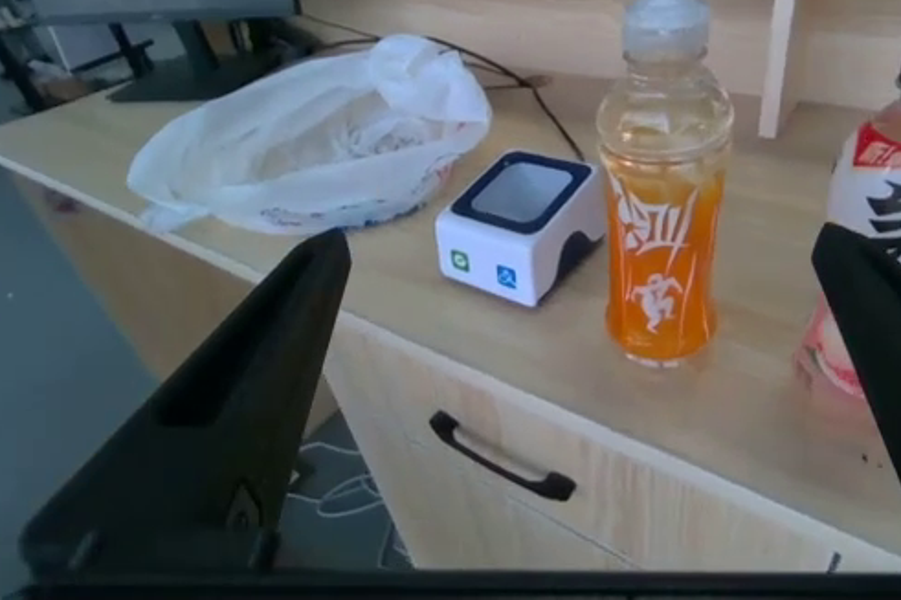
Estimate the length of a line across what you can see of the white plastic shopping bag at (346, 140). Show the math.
Actual span: about 33.0 cm
Endpoints: (145, 200), (486, 99)
Span in pixels = sqrt((486 - 145)^2 + (200 - 99)^2) = 356 px
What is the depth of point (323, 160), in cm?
68.1
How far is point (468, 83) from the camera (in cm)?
57.7
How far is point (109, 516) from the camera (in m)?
0.062
